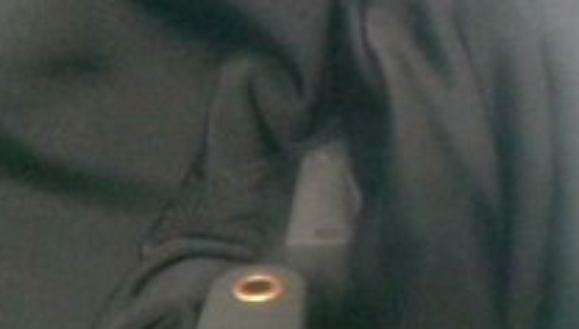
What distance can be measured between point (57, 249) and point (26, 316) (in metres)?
0.012

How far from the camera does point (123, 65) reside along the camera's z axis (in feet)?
0.368

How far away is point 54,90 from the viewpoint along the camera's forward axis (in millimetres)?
112

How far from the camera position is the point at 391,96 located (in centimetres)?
7.9

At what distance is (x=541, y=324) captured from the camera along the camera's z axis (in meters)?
0.069

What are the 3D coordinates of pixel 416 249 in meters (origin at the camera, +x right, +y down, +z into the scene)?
(0.016, 0.010, 0.073)

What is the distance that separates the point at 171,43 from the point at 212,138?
0.065 ft

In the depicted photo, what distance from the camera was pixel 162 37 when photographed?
11.1cm

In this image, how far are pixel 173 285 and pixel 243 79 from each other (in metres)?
0.037

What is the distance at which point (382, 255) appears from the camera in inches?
3.00

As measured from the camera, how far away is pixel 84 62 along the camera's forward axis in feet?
0.366

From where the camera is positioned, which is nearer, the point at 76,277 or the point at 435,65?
the point at 435,65

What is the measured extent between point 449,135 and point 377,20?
0.020 meters

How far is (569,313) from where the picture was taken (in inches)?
2.63

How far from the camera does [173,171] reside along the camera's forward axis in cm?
11.1

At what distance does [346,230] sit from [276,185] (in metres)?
0.021

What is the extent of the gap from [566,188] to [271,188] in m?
0.048

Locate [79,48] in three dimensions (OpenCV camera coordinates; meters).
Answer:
(-0.037, -0.021, 0.111)

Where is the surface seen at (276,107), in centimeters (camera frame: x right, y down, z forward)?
(-0.2, -1.0, 10.3)

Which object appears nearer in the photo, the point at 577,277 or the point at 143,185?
the point at 577,277
